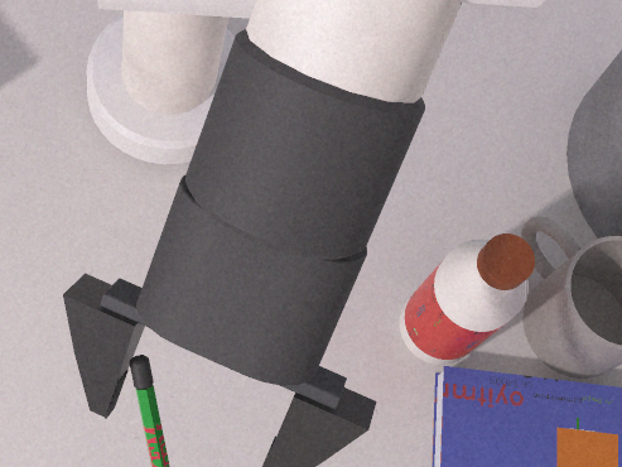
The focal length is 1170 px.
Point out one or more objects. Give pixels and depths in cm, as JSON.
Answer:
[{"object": "mug", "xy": [603, 297], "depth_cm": 83.1}, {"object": "bottle", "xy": [467, 298], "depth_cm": 69.2}]

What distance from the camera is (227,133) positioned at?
1.297ft

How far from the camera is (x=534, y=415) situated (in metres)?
0.78

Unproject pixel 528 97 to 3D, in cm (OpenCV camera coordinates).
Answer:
(16.1, -10.1, 87.9)

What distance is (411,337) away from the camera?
0.78m

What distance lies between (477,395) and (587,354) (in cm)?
7.5

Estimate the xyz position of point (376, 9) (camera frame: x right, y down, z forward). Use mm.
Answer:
(21, -71, 370)

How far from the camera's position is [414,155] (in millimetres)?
847

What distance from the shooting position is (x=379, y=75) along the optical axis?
38.1cm

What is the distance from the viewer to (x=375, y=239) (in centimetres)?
82.1

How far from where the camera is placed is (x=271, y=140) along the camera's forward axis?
386 millimetres

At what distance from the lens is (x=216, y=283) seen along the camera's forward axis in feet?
1.37

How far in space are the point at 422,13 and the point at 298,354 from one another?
131mm
